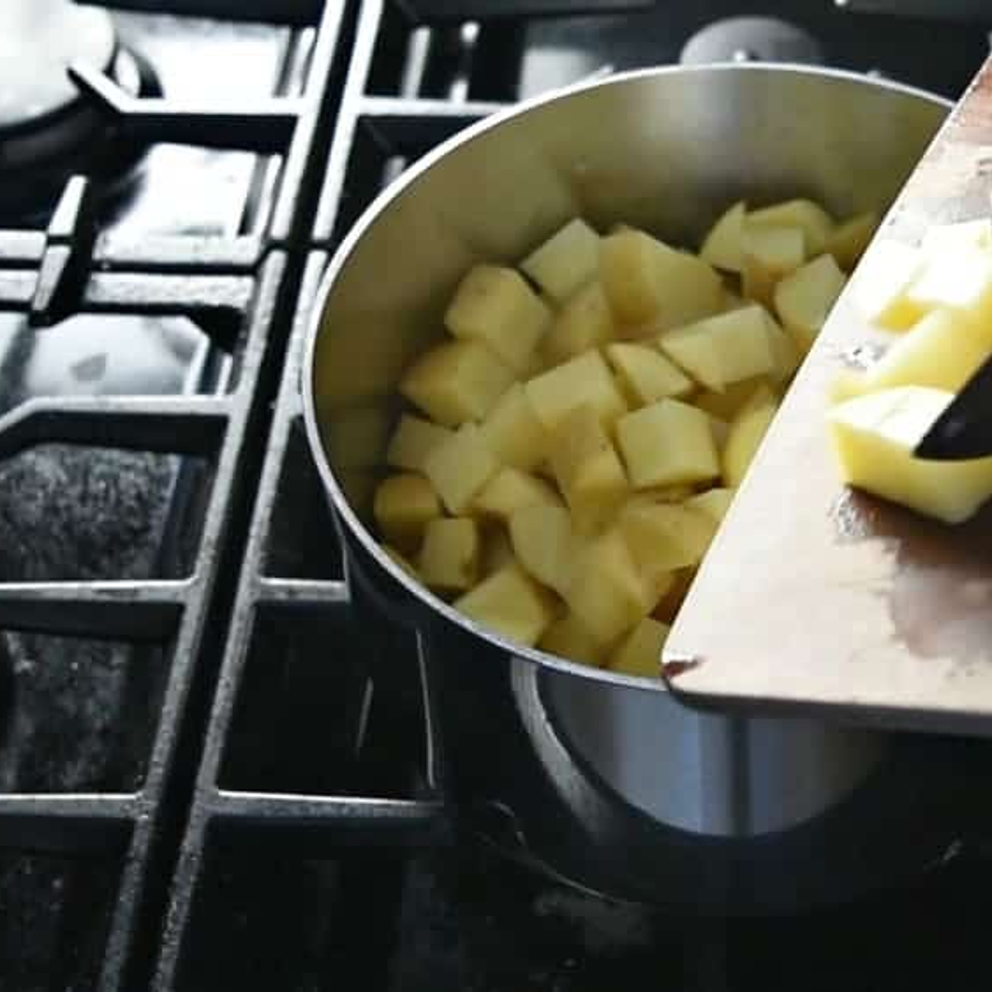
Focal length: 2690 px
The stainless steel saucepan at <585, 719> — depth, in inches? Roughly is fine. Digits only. 25
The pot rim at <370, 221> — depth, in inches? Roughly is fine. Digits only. 29
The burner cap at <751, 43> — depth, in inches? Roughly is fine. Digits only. 34
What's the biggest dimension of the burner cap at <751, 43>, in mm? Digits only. 44
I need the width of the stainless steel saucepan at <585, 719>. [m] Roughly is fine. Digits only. 0.21
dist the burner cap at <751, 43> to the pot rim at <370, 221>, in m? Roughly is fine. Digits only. 0.18
